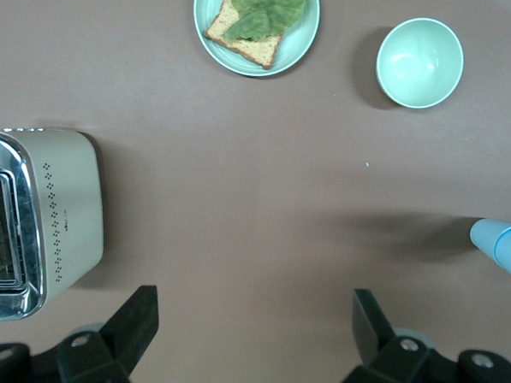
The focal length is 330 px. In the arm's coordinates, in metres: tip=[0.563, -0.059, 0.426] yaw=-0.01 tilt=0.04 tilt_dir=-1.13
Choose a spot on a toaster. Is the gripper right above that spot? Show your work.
Toaster: pixel (50, 185)
Going straight down, the gripper lands at: (267, 187)
Error right in the picture ≈ -0.289 m
Error up in the picture ≈ 0.029 m
Picture right, in the arm's axes = (cos(yaw), sin(yaw)) = (cos(-0.01), sin(-0.01)) = (1.000, -0.010)
Picture up, in the arm's axes = (-sin(yaw), cos(yaw)) = (0.010, 1.000)
Move = error right · picture right + error up · picture up = -0.289 · (1.000, -0.010) + 0.029 · (0.010, 1.000) = (-0.289, 0.032) m
Goal = tip + move = (0.563, -0.059) + (-0.289, 0.032) = (0.274, -0.027) m
Length of the move = √((-0.289)² + 0.032²) = 0.291 m
Lined up (within 0.02 m)? 0.291 ≥ 0.02, so no
